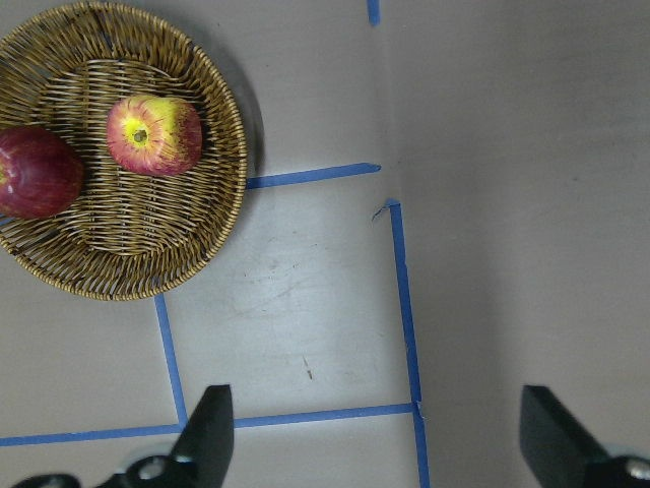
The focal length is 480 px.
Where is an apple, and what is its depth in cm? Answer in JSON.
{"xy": [152, 134], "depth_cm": 36.1}
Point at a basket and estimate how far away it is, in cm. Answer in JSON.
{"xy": [132, 275], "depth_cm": 43.7}
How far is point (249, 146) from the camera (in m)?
0.427
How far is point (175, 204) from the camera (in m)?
0.437
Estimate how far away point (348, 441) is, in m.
0.482
